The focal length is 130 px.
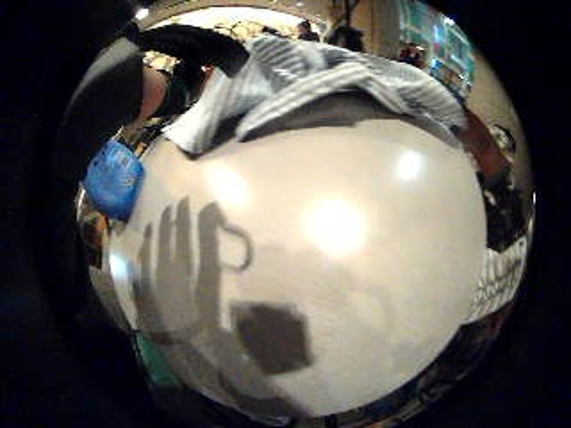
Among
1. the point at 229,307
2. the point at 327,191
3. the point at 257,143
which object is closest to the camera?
the point at 229,307

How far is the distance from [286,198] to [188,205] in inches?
4.12

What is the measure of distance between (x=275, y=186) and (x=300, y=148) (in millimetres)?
51

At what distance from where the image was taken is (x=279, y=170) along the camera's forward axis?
0.120m

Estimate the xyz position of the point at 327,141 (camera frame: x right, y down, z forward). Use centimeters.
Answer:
(4.0, -6.9, 13.2)

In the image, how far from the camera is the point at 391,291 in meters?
0.061

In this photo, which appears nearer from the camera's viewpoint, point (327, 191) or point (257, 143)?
point (327, 191)

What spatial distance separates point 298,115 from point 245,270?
193 millimetres

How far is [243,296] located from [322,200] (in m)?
0.087

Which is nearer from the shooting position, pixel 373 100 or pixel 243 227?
pixel 243 227

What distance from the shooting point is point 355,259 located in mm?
76

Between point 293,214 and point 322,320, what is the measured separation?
72 mm

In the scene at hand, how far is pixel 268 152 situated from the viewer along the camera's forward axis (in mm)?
134

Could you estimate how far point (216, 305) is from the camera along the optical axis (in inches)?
2.84

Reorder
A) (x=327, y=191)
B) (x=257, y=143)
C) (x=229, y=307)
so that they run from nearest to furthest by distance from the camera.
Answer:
(x=229, y=307) → (x=327, y=191) → (x=257, y=143)

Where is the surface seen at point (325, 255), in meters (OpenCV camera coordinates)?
(0.023, 0.032, 0.081)

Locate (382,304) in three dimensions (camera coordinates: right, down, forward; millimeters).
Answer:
(56, 59, 59)

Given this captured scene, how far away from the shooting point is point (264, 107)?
129 mm

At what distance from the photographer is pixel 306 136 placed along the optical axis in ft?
0.462

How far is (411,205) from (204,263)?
0.560ft

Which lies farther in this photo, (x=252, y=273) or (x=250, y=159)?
(x=250, y=159)

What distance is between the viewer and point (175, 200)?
0.421 ft

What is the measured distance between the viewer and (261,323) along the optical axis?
0.064 meters
